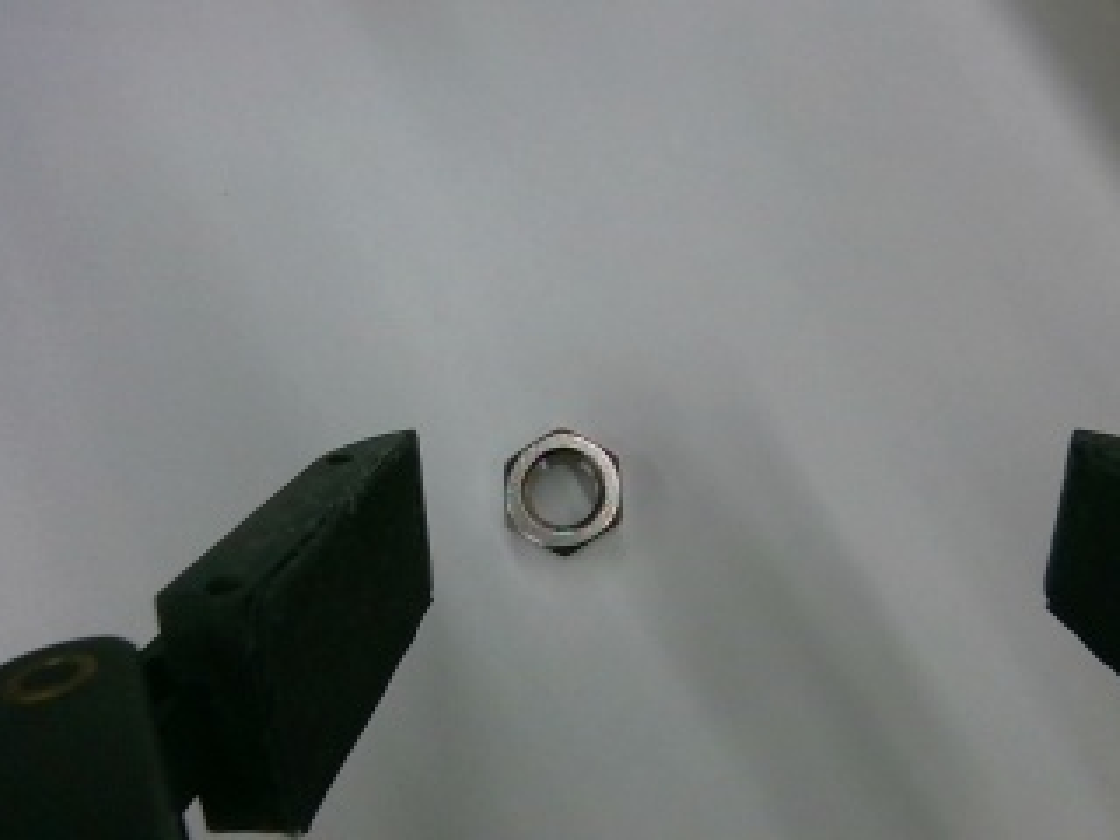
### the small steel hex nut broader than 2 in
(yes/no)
no

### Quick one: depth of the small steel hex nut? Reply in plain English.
Somewhere near 5.6 in.

